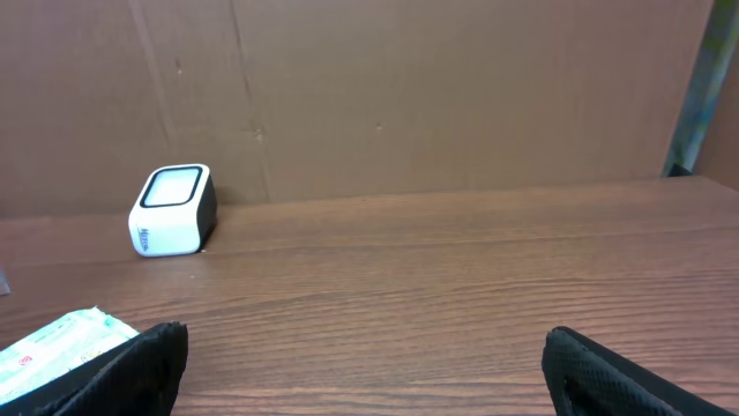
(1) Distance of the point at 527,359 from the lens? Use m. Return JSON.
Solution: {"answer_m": 0.307}
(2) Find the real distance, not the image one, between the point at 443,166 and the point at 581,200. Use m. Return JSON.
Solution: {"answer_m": 0.213}
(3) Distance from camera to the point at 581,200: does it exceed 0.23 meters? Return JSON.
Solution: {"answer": true}
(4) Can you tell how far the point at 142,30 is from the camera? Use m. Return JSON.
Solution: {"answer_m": 0.531}
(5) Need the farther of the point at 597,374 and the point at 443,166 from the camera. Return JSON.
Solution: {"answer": "point at 443,166"}
